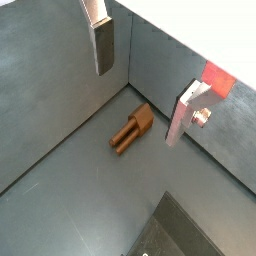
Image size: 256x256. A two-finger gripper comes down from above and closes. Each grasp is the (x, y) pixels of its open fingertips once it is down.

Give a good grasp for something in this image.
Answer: [[122, 121], [141, 142]]

